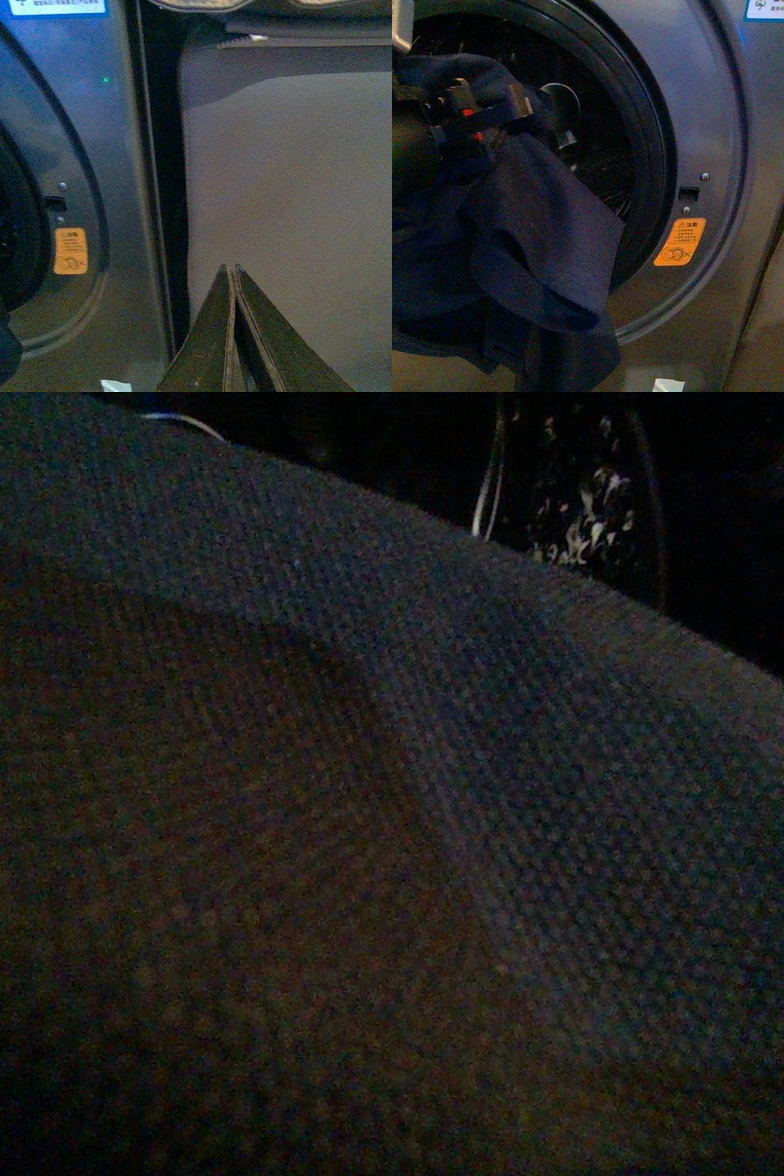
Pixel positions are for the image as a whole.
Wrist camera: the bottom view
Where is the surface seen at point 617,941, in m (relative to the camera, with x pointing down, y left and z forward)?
(0.016, -0.023, 0.068)

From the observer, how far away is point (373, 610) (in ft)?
0.258

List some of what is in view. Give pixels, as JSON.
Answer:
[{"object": "clothes", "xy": [323, 850]}]

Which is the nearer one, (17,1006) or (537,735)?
(17,1006)

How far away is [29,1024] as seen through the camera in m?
0.044

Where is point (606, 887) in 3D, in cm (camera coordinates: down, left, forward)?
(1.1, -2.2, 6.9)

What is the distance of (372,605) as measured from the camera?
0.259 ft

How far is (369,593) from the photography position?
0.260ft

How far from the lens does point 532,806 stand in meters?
0.071

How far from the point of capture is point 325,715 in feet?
0.239

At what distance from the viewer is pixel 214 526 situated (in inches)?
3.11

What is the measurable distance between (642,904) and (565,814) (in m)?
0.012

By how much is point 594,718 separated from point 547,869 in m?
0.017

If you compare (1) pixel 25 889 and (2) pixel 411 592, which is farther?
(2) pixel 411 592

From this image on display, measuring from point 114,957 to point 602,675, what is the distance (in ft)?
0.188

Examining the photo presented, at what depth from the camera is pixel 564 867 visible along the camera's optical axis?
70mm
